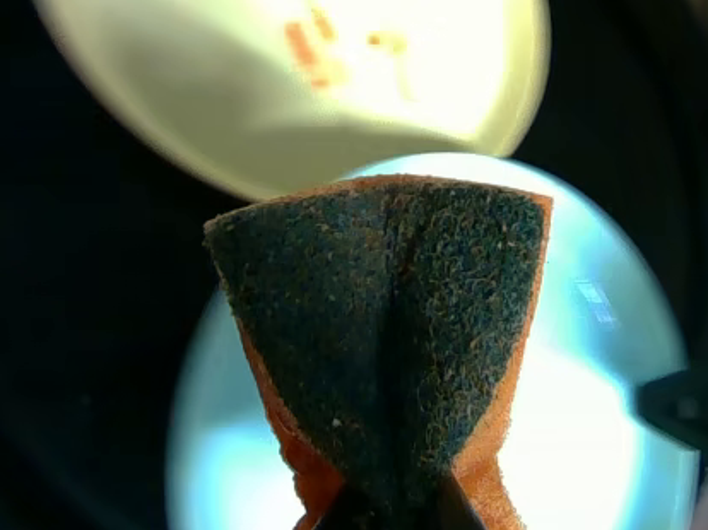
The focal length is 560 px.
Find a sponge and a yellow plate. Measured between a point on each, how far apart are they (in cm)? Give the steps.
Sponge: pixel (380, 269), depth ≈ 8.7 cm
Yellow plate: pixel (281, 86), depth ≈ 20.1 cm
Offset in the image plane ≈ 8.3 cm
Depth offset = 20.1 - 8.7 = 11.4 cm
Straight-line distance = sqrt(offset in the image plane^2 + depth offset^2) = sqrt(8.3^2 + 11.4^2) = 14.1 cm
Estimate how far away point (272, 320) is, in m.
0.09
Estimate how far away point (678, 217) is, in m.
0.28
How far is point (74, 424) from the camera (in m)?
0.16
